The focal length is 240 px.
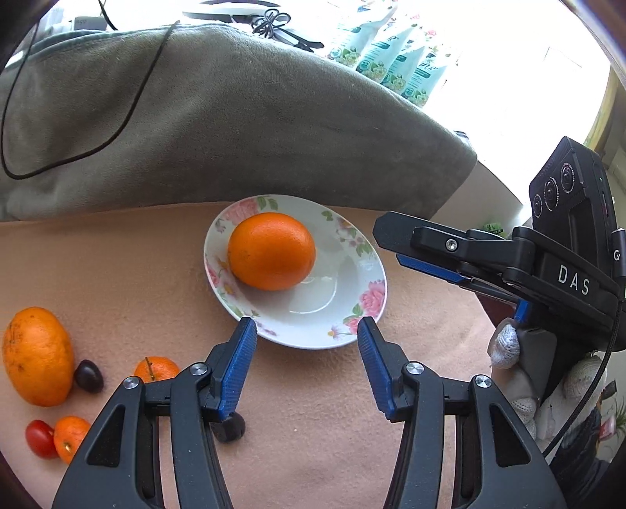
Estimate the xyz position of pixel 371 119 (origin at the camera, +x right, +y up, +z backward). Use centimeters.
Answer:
(7.0, 15.5, -22.7)

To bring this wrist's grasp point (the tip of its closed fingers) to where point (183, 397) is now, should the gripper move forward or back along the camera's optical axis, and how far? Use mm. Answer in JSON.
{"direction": "back", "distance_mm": 75}

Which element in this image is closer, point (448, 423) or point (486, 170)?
point (448, 423)

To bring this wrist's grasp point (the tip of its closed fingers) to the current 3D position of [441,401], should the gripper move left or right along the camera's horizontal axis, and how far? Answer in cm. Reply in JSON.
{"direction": "right", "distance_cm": 4.1}

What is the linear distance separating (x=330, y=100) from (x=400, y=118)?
0.100 metres

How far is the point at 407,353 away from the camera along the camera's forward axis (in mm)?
225

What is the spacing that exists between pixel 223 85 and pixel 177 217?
0.137 metres

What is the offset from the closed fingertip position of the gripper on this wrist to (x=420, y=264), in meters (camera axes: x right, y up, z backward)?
(0.052, 0.033, 0.026)

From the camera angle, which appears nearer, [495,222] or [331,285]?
[331,285]

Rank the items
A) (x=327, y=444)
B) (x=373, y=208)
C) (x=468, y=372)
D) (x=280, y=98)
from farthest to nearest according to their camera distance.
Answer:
1. (x=373, y=208)
2. (x=468, y=372)
3. (x=280, y=98)
4. (x=327, y=444)

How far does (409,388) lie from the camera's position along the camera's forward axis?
0.223ft

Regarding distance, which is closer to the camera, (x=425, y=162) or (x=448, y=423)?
(x=448, y=423)

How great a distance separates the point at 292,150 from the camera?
0.225 m

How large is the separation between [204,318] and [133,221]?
0.128 metres

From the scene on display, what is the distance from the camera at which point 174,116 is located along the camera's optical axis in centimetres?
14.5

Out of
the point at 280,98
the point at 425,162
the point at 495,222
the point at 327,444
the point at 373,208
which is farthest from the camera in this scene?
the point at 495,222

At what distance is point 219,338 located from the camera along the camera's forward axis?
17.2 centimetres

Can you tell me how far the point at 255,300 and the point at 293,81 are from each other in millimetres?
191

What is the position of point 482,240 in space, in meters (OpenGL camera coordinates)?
(0.068, 0.007, -0.075)

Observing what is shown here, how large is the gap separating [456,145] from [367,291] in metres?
0.287

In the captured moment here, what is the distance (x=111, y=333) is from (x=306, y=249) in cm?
17.5

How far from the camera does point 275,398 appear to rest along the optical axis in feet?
0.514

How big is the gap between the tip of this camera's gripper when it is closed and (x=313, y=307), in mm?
87

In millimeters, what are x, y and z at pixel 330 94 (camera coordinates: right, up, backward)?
(20, 156, -188)

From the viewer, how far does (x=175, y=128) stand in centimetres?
15.0

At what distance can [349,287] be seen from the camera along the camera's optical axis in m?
0.241

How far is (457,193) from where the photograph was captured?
42.6 centimetres
